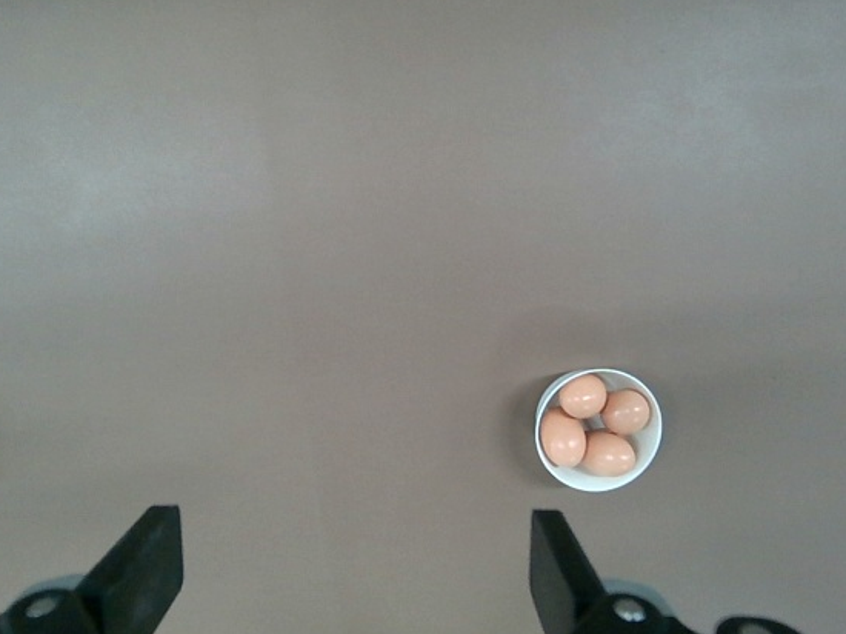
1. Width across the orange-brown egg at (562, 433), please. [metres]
0.040 m.
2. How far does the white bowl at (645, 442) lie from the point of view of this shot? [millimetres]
556 mm.
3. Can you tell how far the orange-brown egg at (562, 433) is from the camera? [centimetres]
54.8 cm.
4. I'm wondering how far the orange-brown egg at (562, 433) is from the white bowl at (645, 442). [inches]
3.2 in.
